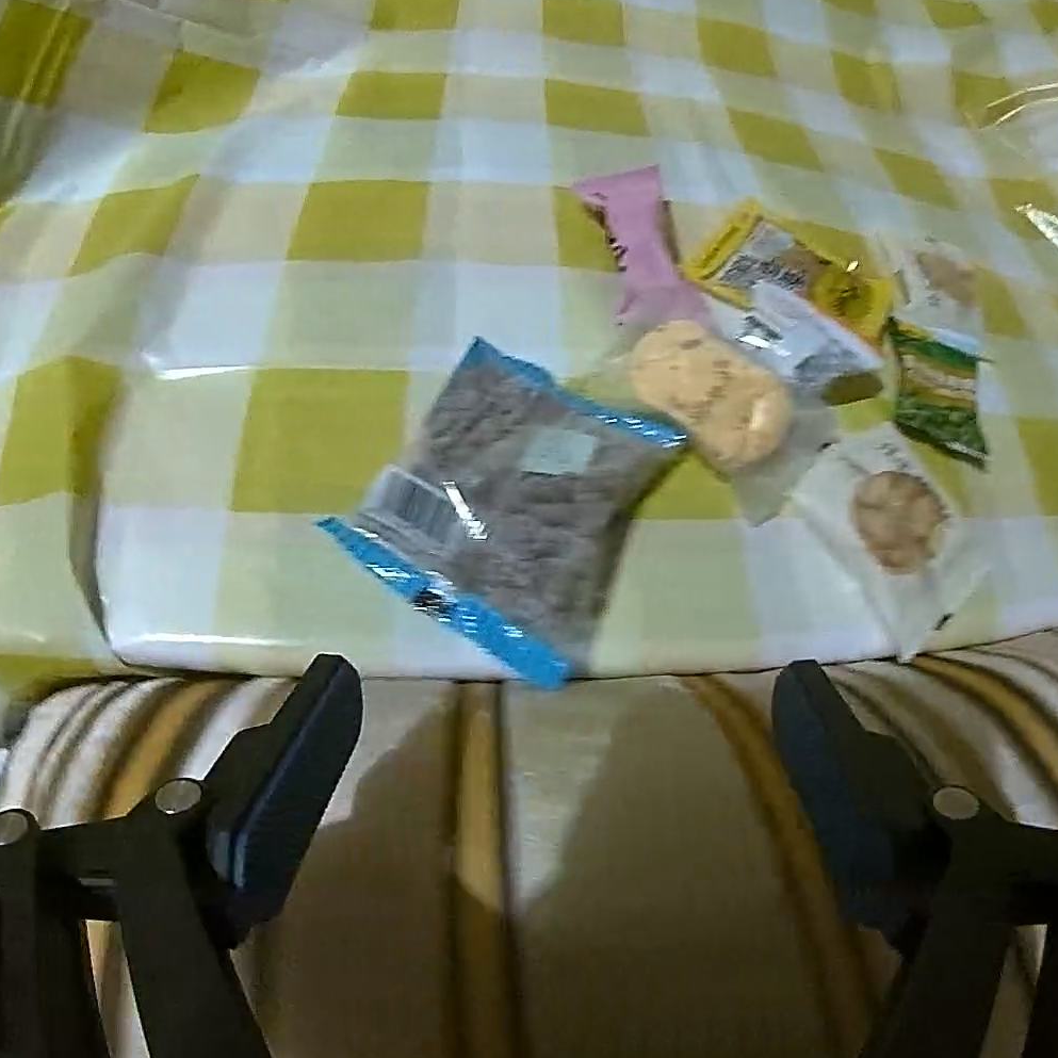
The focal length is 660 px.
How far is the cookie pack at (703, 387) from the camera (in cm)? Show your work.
Real size ≈ 8.0 cm
Edge pixels: (630, 331), (807, 467)
Size in the image = √((807 - 630)² + (467 - 331)²) = 223 px
Distance = focal length × real size / size in the image = 660 × 8.0 / 223 = 23.7 cm
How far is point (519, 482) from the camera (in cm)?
18.6
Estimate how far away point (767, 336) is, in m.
0.23
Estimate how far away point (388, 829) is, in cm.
13.2
